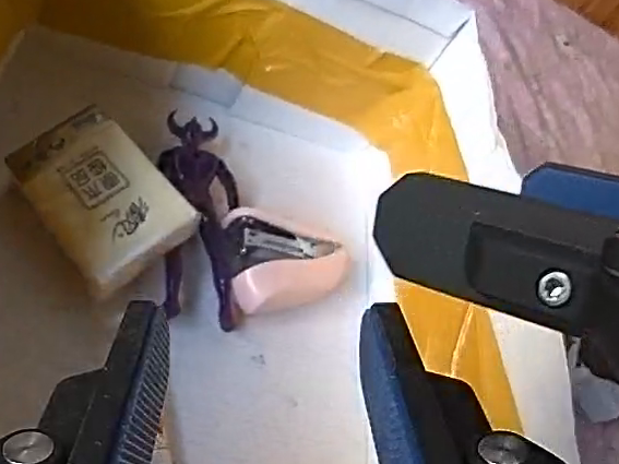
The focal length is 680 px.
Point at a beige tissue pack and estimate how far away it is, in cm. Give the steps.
Position in the image: (87, 178)
Endpoints: (50, 231), (151, 161)
Size in the image = sqrt((151 - 50)^2 + (231 - 161)^2) = 123 px
Physical size ≈ 5.4 cm
Distance from the camera = focal length * physical size / size in the image = 680 * 5.4 / 123 = 29.9 cm
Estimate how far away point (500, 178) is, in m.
0.253
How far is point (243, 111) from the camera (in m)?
0.376
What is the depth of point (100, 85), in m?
0.355
